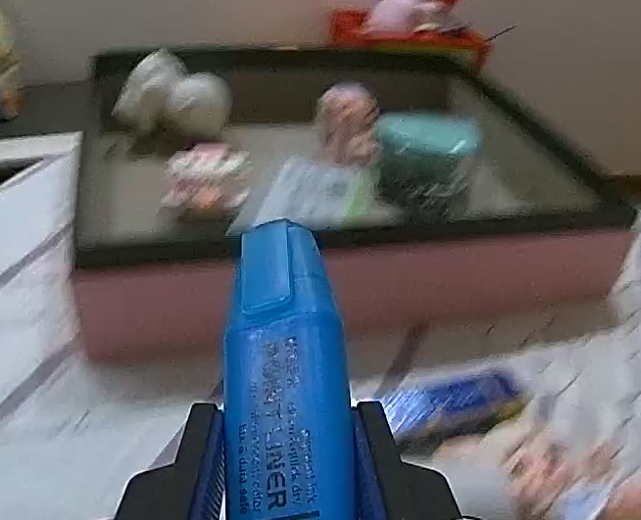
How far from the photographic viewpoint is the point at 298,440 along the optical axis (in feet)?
0.328

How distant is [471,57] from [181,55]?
3.468 feet

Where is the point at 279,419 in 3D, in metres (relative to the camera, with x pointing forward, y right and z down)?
(0.103, -0.007, 0.028)

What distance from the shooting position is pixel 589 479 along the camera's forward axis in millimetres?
181

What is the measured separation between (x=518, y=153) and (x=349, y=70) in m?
0.144

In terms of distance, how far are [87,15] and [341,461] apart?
4.437ft

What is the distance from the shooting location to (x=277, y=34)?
137.3 centimetres

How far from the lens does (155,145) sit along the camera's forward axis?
1.289 ft

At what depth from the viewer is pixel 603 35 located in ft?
5.363

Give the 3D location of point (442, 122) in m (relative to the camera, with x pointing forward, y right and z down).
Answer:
(0.394, 0.083, -0.092)

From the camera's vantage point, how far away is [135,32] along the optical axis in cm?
126.4

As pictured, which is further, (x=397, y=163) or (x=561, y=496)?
(x=397, y=163)

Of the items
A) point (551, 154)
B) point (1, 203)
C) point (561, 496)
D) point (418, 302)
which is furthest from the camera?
point (551, 154)

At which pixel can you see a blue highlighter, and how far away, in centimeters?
(290, 405), 10.4 centimeters

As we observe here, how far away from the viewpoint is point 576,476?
18.2 centimetres

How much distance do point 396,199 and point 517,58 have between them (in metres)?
1.445

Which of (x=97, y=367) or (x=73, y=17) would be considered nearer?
(x=97, y=367)

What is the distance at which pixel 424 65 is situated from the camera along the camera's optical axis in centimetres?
46.3
